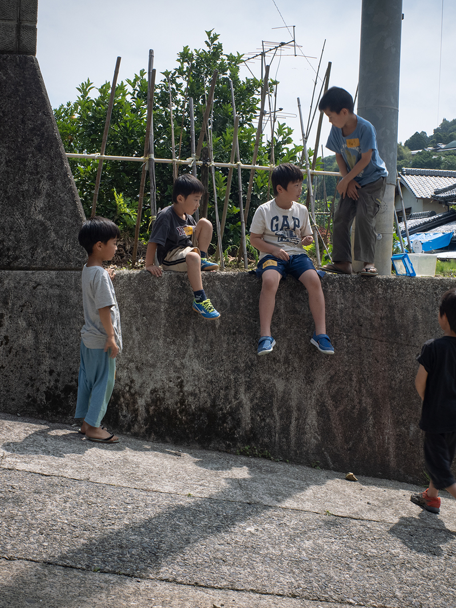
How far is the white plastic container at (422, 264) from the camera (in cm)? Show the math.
Edges: (410, 260), (437, 260)
Actual size ≈ 24.8 cm
Size in pixels = 437 − 410 = 27 px
Focal length ≈ 530 px
Distance from the camera = focal length × actual size / size in pixels = 530 × 24.8 / 27 = 486.8 cm
